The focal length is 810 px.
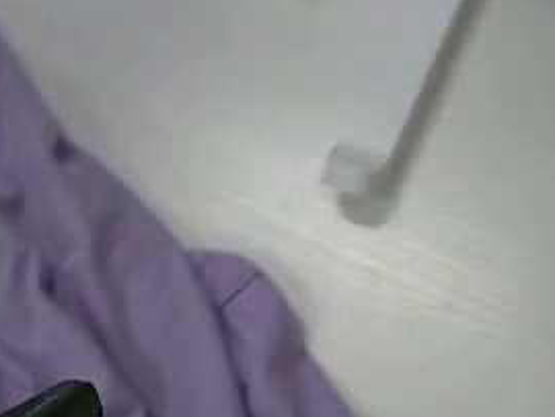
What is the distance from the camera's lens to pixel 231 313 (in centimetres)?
39.8

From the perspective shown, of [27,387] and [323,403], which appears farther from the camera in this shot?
[27,387]

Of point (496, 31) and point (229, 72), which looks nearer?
point (496, 31)

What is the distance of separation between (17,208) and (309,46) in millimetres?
188

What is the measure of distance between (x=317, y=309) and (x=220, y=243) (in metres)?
0.07

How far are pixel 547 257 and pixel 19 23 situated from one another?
357 mm

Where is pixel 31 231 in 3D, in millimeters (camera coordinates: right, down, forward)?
(-134, 13, 452)

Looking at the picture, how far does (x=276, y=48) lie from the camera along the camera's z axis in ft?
1.56

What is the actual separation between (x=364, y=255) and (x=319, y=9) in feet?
0.50

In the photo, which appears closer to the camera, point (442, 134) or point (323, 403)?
point (323, 403)

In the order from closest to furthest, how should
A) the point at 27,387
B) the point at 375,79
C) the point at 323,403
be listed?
1. the point at 323,403
2. the point at 27,387
3. the point at 375,79

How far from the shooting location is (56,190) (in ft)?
1.51

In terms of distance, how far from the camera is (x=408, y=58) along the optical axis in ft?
1.40

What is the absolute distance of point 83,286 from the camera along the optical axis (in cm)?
41.1

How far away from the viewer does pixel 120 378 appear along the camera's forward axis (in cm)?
38.4

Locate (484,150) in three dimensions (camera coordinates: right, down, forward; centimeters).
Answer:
(10.6, -2.9, 41.6)

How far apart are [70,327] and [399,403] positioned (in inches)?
6.53

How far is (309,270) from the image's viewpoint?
417mm

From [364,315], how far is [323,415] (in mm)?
54

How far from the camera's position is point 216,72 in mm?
479

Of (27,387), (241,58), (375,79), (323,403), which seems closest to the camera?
(323,403)

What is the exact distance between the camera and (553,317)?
0.37 metres

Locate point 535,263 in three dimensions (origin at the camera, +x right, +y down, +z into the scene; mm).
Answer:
(125, 27, 386)
